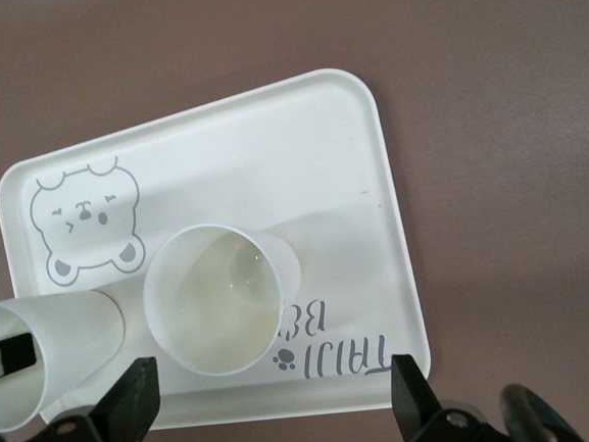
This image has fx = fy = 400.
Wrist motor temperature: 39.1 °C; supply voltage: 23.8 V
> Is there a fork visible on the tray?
No, there is no fork visible on the tray.
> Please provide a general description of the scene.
A white tray with a printed cartoon face and lettering rests on a plain brown surface. Two white cups are on or over the tray, one of which has a black object visible within its opening. Black parts of the gripper appear along the lower edge of the view.
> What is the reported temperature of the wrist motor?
39.1 °C
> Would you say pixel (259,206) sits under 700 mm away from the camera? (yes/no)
yes
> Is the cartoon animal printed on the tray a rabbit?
The printed cartoon animal is a bear, not a rabbit.
